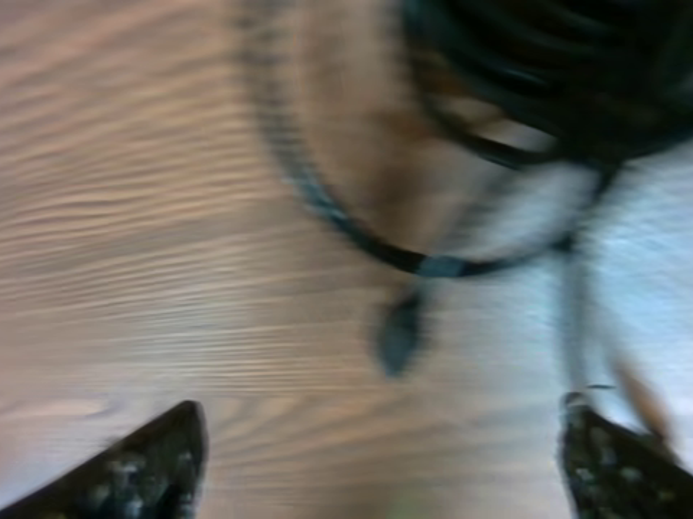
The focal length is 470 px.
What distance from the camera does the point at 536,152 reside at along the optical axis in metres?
0.116

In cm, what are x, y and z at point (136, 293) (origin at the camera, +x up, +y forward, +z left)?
(-1.5, 21.1, 9.0)

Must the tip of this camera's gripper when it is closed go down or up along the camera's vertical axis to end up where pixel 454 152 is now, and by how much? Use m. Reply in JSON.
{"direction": "up", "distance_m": 0.063}

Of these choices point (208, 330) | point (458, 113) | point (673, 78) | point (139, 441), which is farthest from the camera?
point (208, 330)

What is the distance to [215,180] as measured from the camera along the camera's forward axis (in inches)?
6.28

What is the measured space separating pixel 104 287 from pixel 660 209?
21.5cm

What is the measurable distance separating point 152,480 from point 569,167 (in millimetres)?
113

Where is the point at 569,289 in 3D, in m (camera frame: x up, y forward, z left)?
(-0.009, 0.134, -0.066)

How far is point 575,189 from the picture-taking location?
4.63 inches

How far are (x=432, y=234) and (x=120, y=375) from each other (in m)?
0.199

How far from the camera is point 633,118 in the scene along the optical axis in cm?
10.4

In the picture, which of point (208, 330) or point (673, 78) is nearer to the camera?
point (673, 78)

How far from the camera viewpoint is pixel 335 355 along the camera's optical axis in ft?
0.615

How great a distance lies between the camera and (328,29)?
0.119 m

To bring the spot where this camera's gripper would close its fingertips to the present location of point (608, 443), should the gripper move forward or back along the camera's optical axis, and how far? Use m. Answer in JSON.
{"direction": "back", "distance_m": 0.022}

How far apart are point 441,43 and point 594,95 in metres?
0.038

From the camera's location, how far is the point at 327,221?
0.499 ft

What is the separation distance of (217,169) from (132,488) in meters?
0.105

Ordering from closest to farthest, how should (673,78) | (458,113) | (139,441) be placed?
(139,441) → (673,78) → (458,113)

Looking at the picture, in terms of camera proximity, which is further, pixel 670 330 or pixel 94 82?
pixel 94 82

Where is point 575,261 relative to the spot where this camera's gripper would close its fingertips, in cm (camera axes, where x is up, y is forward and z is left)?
(3.3, 3.4, -5.8)

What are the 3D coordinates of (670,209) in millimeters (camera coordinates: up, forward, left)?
(13, 111, -82)

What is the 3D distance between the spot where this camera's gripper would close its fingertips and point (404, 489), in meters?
0.154

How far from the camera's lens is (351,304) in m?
0.169

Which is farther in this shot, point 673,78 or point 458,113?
point 458,113

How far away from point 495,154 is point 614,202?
3.3 cm

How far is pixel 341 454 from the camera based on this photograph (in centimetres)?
22.7
